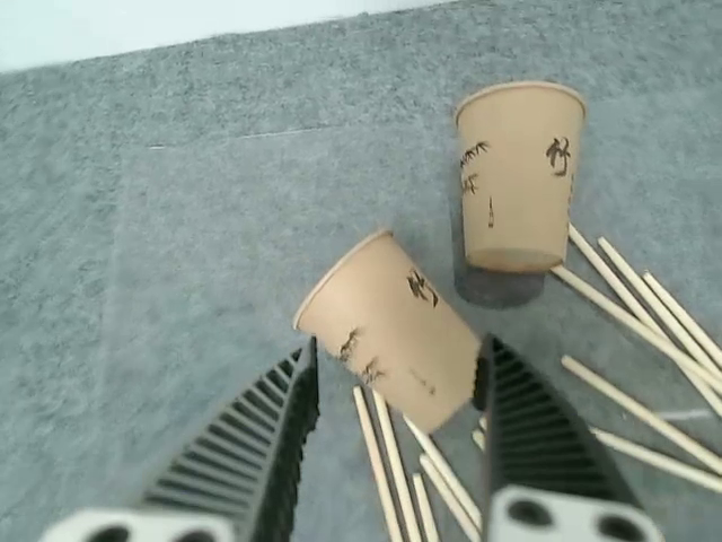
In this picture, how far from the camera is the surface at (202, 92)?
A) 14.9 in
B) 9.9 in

A) 14.9 in

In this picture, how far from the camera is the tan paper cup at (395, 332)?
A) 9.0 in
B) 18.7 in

A) 9.0 in

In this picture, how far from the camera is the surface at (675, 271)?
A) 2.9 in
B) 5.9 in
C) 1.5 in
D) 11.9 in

D) 11.9 in

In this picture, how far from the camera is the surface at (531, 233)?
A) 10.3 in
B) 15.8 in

A) 10.3 in

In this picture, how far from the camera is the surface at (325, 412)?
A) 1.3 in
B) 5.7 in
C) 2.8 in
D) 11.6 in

D) 11.6 in

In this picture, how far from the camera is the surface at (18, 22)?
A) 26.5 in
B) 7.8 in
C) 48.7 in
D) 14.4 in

D) 14.4 in

